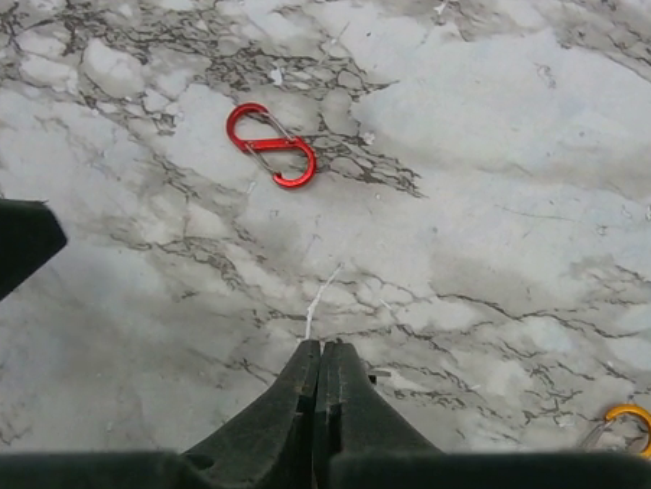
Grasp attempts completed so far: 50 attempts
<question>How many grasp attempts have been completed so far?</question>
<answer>50 attempts</answer>
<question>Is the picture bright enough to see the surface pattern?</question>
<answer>Yes, it's well lit.</answer>
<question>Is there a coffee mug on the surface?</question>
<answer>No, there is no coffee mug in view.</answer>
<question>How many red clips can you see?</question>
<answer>Just one.</answer>
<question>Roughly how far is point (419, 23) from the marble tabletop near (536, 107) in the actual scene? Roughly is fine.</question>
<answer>7 cm.</answer>
